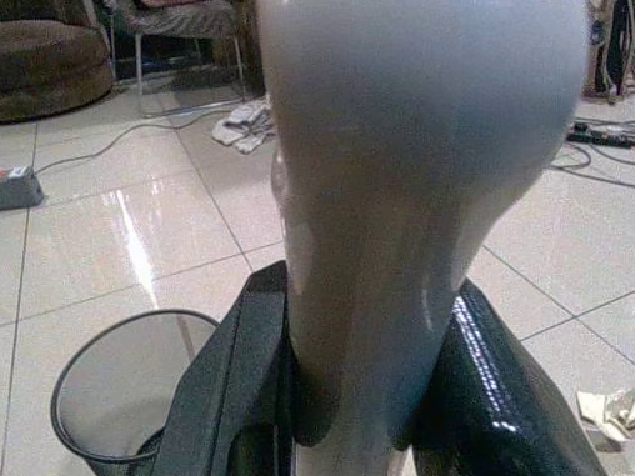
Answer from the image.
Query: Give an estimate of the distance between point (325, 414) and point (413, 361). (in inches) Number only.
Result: 0.6
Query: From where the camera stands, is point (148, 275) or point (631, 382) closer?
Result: point (631, 382)
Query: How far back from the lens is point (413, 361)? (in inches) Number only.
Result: 2.4
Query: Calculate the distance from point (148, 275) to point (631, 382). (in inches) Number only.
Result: 39.6
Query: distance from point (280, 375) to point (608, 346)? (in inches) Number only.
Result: 41.5
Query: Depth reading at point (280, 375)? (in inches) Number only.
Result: 2.5
